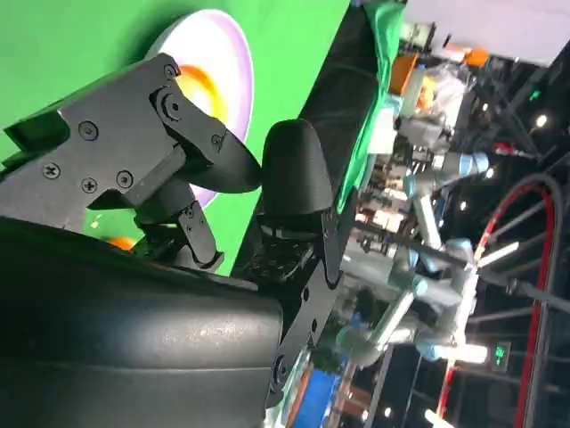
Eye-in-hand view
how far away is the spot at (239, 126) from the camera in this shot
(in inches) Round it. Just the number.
16
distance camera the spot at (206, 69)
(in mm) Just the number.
327
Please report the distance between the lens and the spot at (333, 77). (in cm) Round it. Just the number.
100
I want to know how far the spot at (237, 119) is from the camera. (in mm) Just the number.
400
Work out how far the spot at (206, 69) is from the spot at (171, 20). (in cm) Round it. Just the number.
5
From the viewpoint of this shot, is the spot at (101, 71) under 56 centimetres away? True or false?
True
